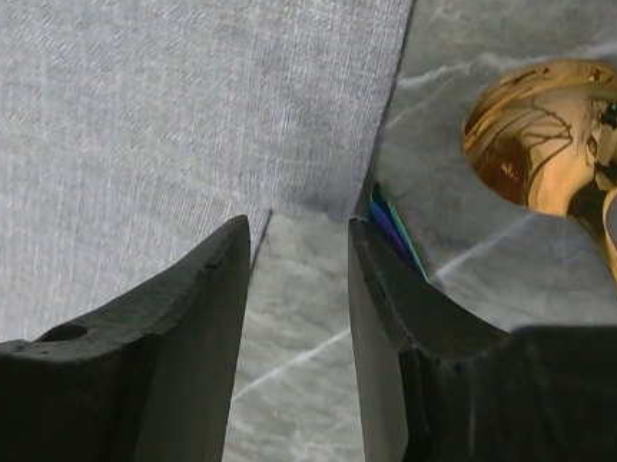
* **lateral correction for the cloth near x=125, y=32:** Left
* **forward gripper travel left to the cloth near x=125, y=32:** 4.9 cm
